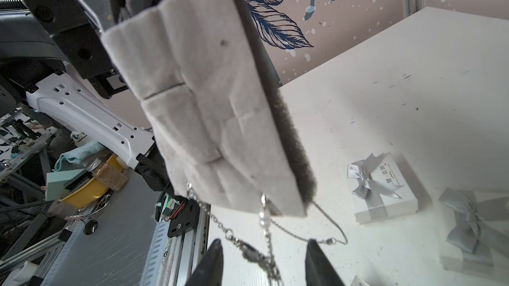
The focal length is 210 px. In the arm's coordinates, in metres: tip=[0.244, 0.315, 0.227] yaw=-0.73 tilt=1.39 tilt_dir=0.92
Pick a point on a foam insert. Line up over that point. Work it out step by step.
Foam insert: at (209, 93)
Where the gripper would land: (264, 249)
Error right in the image ≈ 0.013 m, after correcting for the viewing angle (in raw pixels, the point is left of the landing spot)
Error up in the image ≈ 0.010 m
Image right, in the arm's axes = (cos(yaw), sin(yaw)) = (cos(-0.73), sin(-0.73)) = (0.745, -0.667)
Image up, in the arm's axes = (-sin(yaw), cos(yaw)) = (0.667, 0.745)
Move = error right × image right + error up × image up = 0.013 × (0.745, -0.667) + 0.010 × (0.667, 0.745) = (0.016, -0.001) m
Target = tip + move = (0.244, 0.315) + (0.016, -0.001) = (0.260, 0.314) m
Distance to move = √(0.016² + (-0.001)²) = 0.016 m
Already lined up (within 0.02 m)? 0.016 < 0.02, so yes
